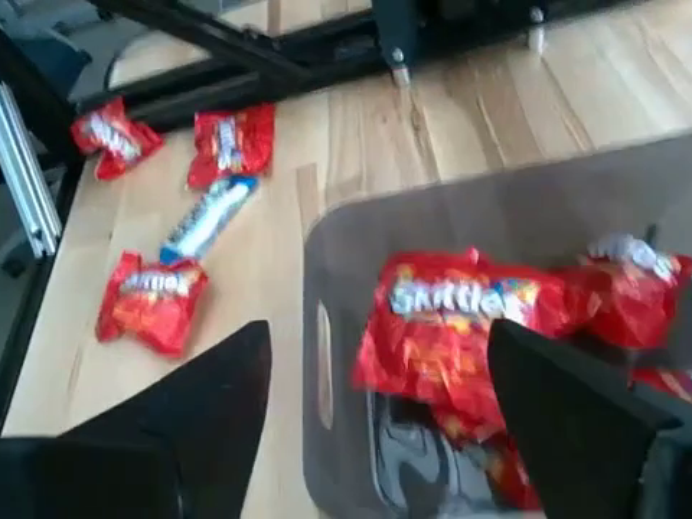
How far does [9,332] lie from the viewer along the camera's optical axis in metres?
0.35

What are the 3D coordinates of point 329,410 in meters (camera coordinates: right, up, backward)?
(-0.007, -0.063, -0.194)

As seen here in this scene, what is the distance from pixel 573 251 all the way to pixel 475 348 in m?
0.10

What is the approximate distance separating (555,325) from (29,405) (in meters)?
0.33

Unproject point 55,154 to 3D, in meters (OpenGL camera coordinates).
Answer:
(-0.267, 0.096, -0.422)

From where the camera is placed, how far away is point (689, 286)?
0.784 feet

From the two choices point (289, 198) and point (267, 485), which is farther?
point (289, 198)

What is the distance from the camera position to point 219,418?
7.3 cm

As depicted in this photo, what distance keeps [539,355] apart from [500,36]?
1.156 ft

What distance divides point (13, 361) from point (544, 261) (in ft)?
1.21

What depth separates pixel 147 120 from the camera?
0.42 meters

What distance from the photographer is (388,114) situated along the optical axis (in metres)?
0.37

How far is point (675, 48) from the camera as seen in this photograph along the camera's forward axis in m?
0.33

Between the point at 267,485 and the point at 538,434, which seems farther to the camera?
the point at 267,485

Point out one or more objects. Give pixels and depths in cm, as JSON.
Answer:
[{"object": "red packet", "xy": [457, 335], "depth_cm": 20.0}]

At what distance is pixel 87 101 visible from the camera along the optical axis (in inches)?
17.26

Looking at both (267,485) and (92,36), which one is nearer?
(267,485)

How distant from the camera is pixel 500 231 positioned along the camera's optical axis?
244 mm
